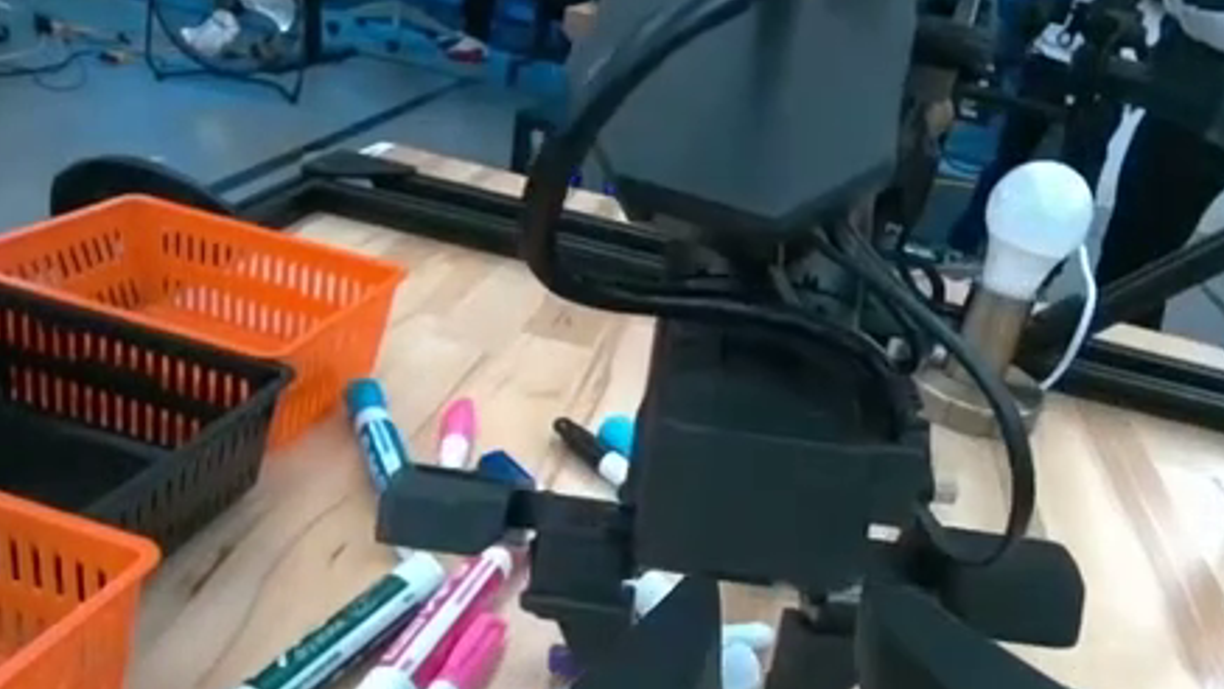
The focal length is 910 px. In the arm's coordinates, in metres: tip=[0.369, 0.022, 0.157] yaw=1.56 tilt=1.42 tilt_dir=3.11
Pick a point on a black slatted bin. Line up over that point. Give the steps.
Black slatted bin: pixel (74, 410)
Going straight down, the gripper lands: below the image
Offset right in the image: about -0.260 m
Offset up in the image: about 0.249 m
Image right, in the arm's axes = (cos(yaw), sin(yaw)) = (cos(1.56), sin(1.56)) = (0.011, 1.000)
Image up, in the arm's axes = (-sin(yaw), cos(yaw)) = (-1.000, 0.011)
Move = offset right * image right + offset up * image up = -0.260 * (0.011, 1.000) + 0.249 * (-1.000, 0.011) = (-0.252, -0.257) m
New position = tip + move = (0.369, 0.022) + (-0.252, -0.257) = (0.117, -0.235) m
Length of the move = sqrt((-0.252)^2 + (-0.257)^2) = 0.360 m
Lined up already (within 0.02 m)? 0.360 >= 0.02, so no
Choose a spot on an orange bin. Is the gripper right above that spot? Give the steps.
Orange bin: pixel (278, 298)
Going straight down, the gripper lands: below the image
Offset right in the image: about -0.219 m
Offset up in the image: about 0.355 m
Image right, in the arm's axes = (cos(yaw), sin(yaw)) = (cos(1.56), sin(1.56)) = (0.011, 1.000)
Image up, in the arm's axes = (-sin(yaw), cos(yaw)) = (-1.000, 0.011)
Move = offset right * image right + offset up * image up = -0.219 * (0.011, 1.000) + 0.355 * (-1.000, 0.011) = (-0.357, -0.215) m
New position = tip + move = (0.369, 0.022) + (-0.357, -0.215) = (0.012, -0.193) m
Length of the move = sqrt((-0.357)^2 + (-0.215)^2) = 0.417 m
Lined up (within 0.02 m)? 0.417 >= 0.02, so no
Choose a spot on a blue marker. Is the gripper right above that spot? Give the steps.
Blue marker: pixel (379, 438)
Going straight down, the gripper lands: below the image
Offset right in the image: about -0.137 m
Offset up in the image: about 0.260 m
Image right, in the arm's axes = (cos(yaw), sin(yaw)) = (cos(1.56), sin(1.56)) = (0.011, 1.000)
Image up, in the arm's axes = (-sin(yaw), cos(yaw)) = (-1.000, 0.011)
Move = offset right * image right + offset up * image up = -0.137 * (0.011, 1.000) + 0.260 * (-1.000, 0.011) = (-0.262, -0.134) m
New position = tip + move = (0.369, 0.022) + (-0.262, -0.134) = (0.107, -0.112) m
Length of the move = sqrt((-0.262)^2 + (-0.134)^2) = 0.294 m
Lined up (within 0.02 m)? 0.294 >= 0.02, so no
